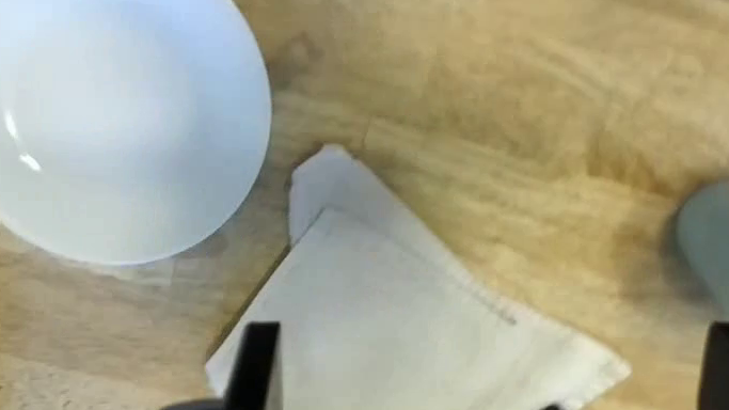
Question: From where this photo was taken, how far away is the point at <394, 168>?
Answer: 430 mm.

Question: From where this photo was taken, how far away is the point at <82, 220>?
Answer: 424 mm.

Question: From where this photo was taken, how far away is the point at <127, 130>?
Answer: 414 mm.

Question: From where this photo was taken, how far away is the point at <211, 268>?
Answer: 442 mm.

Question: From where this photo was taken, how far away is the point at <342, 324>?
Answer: 449 mm.

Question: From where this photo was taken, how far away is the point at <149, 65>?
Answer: 407 mm.

